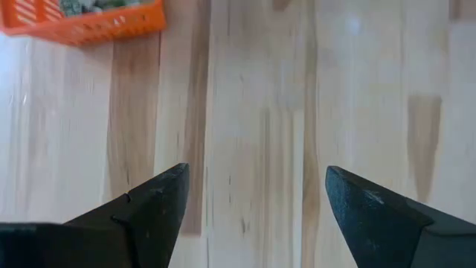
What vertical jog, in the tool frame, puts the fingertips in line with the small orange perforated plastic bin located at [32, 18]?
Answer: Move 7.7 centimeters up.
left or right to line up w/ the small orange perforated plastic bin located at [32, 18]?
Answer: Left, I think.
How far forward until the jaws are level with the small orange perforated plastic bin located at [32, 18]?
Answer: Roughly 9.6 centimeters ahead of the tips.
